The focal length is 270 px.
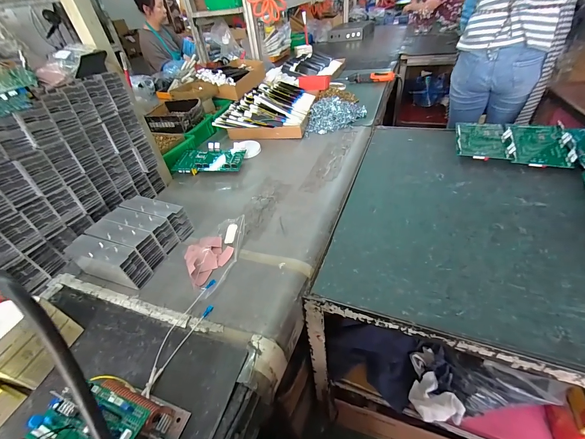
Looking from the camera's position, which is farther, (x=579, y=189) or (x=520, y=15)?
(x=520, y=15)

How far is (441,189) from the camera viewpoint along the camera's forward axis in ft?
2.36

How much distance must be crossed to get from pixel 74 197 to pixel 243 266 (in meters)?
0.44

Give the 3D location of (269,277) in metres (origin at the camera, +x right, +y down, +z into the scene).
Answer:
(-0.045, 0.115, 0.530)

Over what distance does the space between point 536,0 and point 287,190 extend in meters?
1.32

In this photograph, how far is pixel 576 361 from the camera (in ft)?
1.25

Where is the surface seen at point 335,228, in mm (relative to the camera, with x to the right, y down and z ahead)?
(102, 22, 638)

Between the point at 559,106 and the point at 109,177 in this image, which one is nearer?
the point at 109,177

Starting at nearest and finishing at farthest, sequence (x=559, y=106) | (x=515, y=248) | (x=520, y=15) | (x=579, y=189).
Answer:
(x=515, y=248) < (x=579, y=189) < (x=520, y=15) < (x=559, y=106)

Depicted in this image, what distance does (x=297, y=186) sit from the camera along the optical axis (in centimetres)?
78.3

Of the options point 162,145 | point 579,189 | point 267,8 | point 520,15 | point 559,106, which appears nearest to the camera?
point 579,189

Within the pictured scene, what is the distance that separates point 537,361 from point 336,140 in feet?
2.65

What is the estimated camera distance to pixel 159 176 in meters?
0.86

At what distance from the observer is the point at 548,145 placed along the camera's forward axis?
0.79 meters

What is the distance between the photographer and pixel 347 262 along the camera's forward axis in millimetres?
557

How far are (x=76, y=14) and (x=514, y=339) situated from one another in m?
1.09

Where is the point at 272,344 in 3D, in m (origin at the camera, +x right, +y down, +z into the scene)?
(-0.033, 0.203, 0.440)

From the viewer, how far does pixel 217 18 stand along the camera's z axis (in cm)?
158.6

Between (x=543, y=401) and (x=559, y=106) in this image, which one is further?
(x=559, y=106)

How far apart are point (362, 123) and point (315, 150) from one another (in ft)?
0.97

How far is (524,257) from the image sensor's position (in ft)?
1.74

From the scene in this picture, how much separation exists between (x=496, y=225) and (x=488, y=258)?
117 mm

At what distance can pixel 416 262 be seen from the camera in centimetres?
54.5
